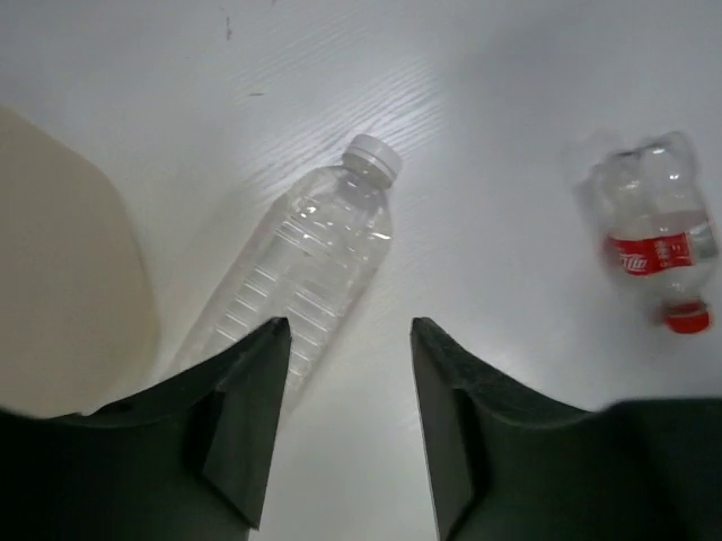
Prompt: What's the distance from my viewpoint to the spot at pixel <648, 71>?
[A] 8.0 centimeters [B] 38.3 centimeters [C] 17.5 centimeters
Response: [B] 38.3 centimeters

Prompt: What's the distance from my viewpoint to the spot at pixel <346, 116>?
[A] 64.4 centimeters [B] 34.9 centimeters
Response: [B] 34.9 centimeters

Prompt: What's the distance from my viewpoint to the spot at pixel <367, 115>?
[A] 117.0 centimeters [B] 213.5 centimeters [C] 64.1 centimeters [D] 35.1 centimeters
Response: [D] 35.1 centimeters

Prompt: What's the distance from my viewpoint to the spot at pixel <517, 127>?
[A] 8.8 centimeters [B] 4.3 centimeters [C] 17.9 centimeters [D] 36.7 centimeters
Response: [D] 36.7 centimeters

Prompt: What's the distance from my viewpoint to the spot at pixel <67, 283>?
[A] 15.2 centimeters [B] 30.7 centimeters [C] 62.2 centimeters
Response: [B] 30.7 centimeters

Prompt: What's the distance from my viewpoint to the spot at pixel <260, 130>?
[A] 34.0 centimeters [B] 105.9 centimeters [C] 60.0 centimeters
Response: [A] 34.0 centimeters

